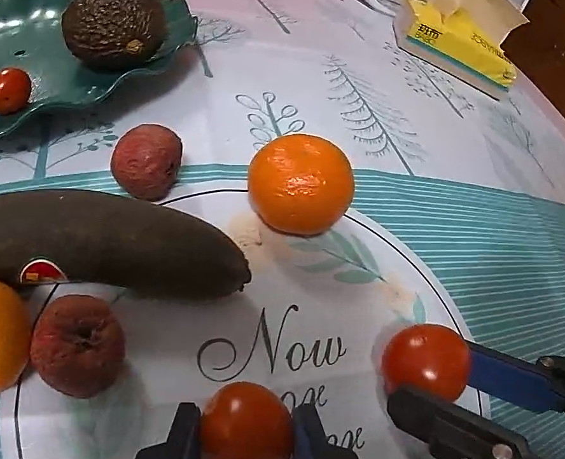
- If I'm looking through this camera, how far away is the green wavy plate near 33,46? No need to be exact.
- 22 centimeters
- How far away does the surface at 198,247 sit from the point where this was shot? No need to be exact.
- 13 centimeters
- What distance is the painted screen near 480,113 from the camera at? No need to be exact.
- I don't see the painted screen anywhere in the frame.
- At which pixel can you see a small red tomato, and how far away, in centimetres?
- 245,420, 10 centimeters
